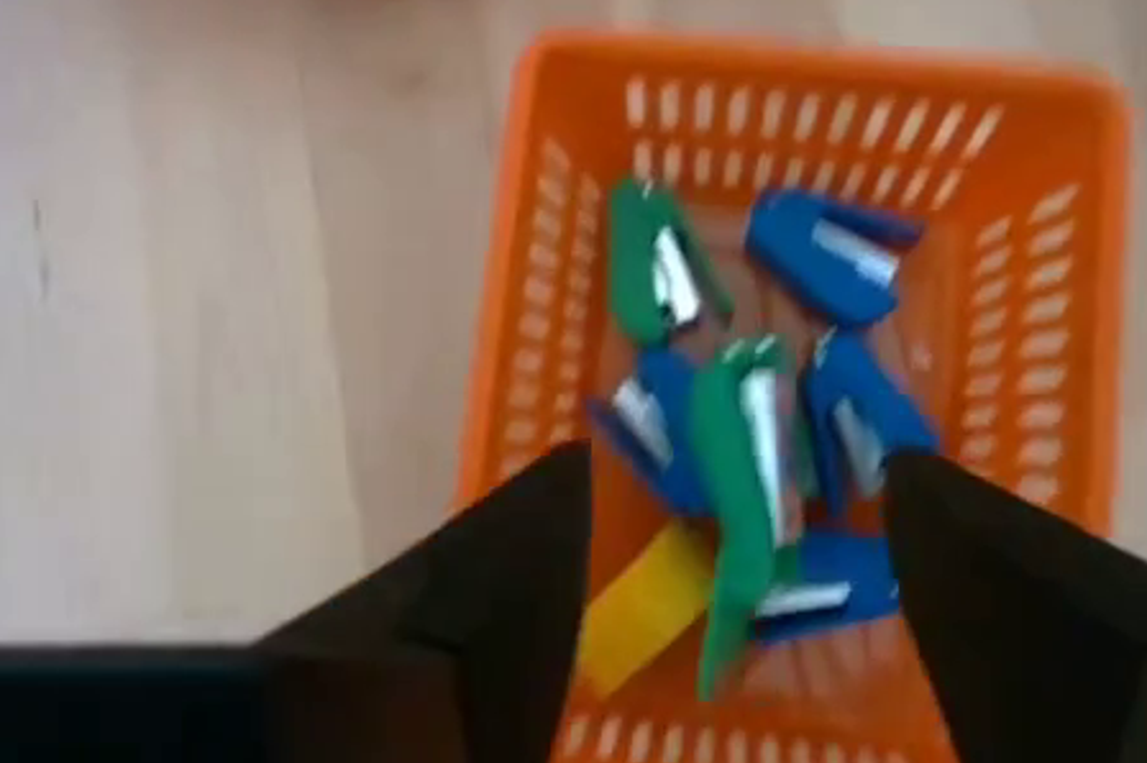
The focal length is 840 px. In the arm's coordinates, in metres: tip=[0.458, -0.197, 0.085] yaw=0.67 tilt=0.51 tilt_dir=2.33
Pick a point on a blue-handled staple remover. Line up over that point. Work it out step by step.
Blue-handled staple remover: pixel (818, 239)
Where the gripper would land: (734, 479)
Error right in the image: about 0.019 m
Error up in the image: about 0.053 m
Image right, in the arm's axes = (cos(yaw), sin(yaw)) = (cos(0.67), sin(0.67)) = (0.784, 0.621)
Image up, in the arm's axes = (-sin(yaw), cos(yaw)) = (-0.621, 0.784)
Move = error right * image right + error up * image up = 0.019 * (0.784, 0.621) + 0.053 * (-0.621, 0.784) = (-0.018, 0.053) m
Target = tip + move = (0.458, -0.197) + (-0.018, 0.053) = (0.440, -0.144) m
Distance to move = sqrt((-0.018)^2 + 0.053^2) = 0.056 m
Lined up already (within 0.02 m)? 0.056 >= 0.02, so no
